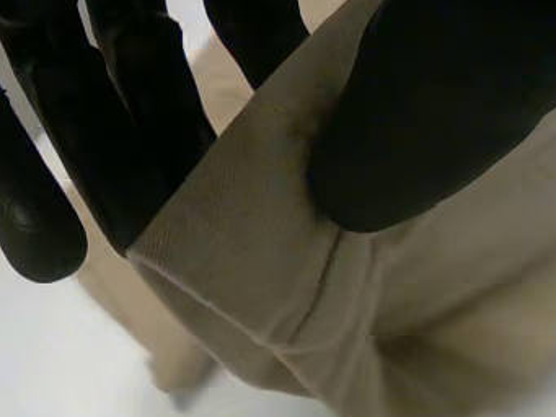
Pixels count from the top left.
So how far away from us is the point at 224,69 in this picture, in centimetres?
Answer: 52.3
Which would the camera see as farther away: the point at 61,298 or the point at 105,357?
Answer: point at 61,298
Is the point at 185,390 or is the point at 8,355 the farther one from the camera?
Answer: point at 8,355
How far into the scene is the point at 131,412, counting from the camera, in centimetres?
Answer: 33.5
